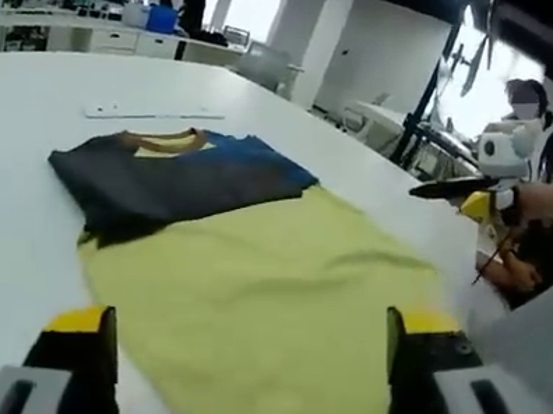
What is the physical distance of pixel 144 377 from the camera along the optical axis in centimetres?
14.2

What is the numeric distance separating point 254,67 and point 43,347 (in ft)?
10.30

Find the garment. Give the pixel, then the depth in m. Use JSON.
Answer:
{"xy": [250, 293], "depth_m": 0.230}

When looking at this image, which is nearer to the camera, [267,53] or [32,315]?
[32,315]

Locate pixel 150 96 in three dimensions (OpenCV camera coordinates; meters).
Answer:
(-0.265, -0.233, 0.551)

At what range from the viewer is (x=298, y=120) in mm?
791

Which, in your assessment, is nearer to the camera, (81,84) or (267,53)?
(81,84)

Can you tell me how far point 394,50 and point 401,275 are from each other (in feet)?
16.37

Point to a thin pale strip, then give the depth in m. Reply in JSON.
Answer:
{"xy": [150, 112], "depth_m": 0.482}

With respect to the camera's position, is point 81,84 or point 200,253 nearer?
point 200,253

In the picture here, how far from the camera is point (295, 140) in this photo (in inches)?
24.62

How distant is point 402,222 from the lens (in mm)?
475

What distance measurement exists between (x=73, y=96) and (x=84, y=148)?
23.1 centimetres

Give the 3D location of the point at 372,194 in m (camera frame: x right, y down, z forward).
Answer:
(0.178, -0.022, 0.528)

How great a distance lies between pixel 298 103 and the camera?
437.4 centimetres

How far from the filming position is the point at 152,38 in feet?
6.45

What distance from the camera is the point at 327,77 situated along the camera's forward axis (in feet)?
15.97

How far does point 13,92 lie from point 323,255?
60.4 cm

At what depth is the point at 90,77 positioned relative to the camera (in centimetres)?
53.6
